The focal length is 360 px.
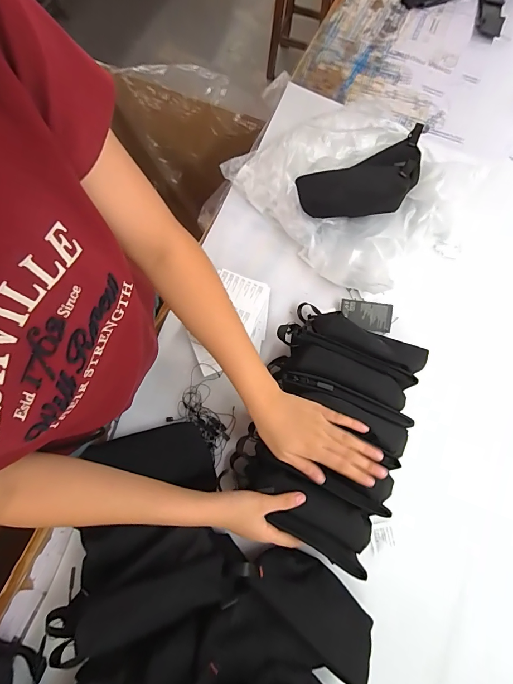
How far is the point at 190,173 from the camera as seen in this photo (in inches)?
44.12

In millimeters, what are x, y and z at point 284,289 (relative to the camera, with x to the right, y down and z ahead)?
(51, -94, 642)

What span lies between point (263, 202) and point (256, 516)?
53.7 centimetres

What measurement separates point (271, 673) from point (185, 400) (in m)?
0.355

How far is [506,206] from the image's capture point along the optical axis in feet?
2.486

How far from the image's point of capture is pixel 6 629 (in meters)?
0.494

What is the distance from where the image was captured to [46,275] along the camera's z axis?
0.816ft

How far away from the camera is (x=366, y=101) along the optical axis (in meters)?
0.759

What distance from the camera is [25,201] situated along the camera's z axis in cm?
22.0

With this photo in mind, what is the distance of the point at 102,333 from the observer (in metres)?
0.332

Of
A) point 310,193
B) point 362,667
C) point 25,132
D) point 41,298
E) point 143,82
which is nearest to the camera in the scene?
point 25,132

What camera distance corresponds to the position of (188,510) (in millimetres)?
420

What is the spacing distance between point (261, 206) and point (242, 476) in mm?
483

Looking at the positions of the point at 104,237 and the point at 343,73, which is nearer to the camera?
the point at 104,237

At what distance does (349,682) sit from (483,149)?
944 mm

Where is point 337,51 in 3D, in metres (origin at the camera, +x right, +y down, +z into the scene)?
(0.187, -0.669, 0.822)

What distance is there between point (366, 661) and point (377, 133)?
801 millimetres

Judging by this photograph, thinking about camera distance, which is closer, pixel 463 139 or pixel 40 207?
pixel 40 207

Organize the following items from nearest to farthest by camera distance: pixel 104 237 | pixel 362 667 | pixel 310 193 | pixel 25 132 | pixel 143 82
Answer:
pixel 25 132 → pixel 104 237 → pixel 362 667 → pixel 310 193 → pixel 143 82

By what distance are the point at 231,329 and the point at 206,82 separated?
88.7 cm

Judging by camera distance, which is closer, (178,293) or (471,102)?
(178,293)

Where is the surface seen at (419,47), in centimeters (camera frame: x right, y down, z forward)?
(37.7, -68.3, 83.0)

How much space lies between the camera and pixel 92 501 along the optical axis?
0.387m
